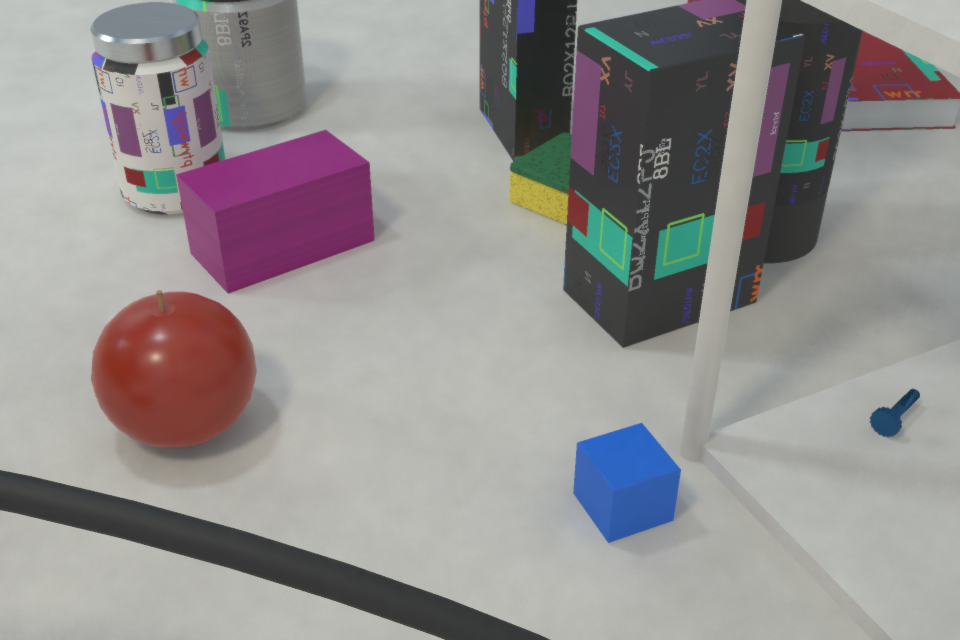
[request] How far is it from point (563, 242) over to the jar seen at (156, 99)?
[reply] Approximately 26.0 centimetres.
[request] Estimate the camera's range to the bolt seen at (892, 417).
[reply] Approximately 51.8 centimetres.
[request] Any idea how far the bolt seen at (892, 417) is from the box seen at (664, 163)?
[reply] Approximately 16.2 centimetres.
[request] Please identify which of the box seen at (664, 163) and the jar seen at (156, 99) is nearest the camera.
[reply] The box.
